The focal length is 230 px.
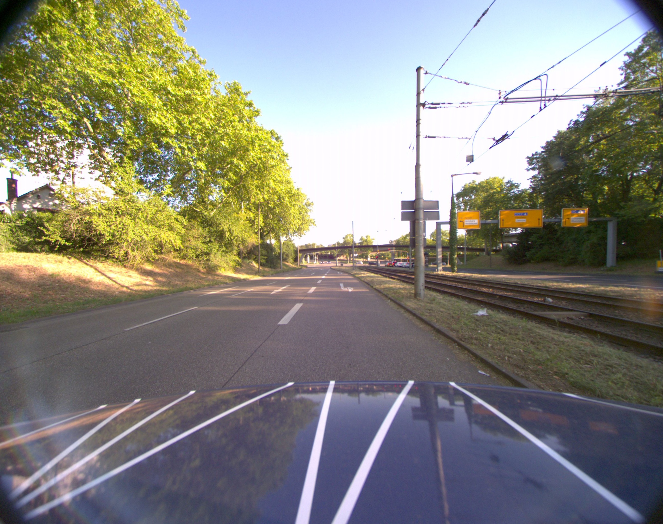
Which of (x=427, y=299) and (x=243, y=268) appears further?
(x=243, y=268)

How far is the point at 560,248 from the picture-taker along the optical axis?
110 ft

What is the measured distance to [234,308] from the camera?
9119mm

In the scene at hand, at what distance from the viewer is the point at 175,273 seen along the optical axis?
61.9 feet

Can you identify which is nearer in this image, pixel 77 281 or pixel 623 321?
pixel 623 321

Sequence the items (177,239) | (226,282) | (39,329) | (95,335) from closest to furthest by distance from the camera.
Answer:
(95,335) → (39,329) → (177,239) → (226,282)

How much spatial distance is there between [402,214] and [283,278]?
19595 millimetres

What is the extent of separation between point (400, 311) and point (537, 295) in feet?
26.2

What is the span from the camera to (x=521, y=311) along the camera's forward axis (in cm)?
736

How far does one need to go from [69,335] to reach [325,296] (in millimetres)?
8284

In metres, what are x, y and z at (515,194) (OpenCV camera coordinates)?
(29.47, -11.35, 37.59)

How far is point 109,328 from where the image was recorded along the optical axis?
6607 millimetres

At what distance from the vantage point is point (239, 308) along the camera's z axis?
8957 millimetres

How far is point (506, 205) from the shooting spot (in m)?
36.6

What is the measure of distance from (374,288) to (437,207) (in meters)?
5.69

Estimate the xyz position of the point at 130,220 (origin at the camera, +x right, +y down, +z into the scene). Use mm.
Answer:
(-12240, -2688, 14075)

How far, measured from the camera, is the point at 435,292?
38.4ft

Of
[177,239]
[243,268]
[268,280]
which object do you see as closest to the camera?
[177,239]

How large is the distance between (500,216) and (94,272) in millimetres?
34689

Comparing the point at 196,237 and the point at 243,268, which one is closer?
the point at 196,237

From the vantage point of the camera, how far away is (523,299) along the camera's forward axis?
946 cm

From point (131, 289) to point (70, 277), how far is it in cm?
250

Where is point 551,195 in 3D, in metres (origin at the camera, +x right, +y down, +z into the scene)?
(30.90, -9.77, 32.96)
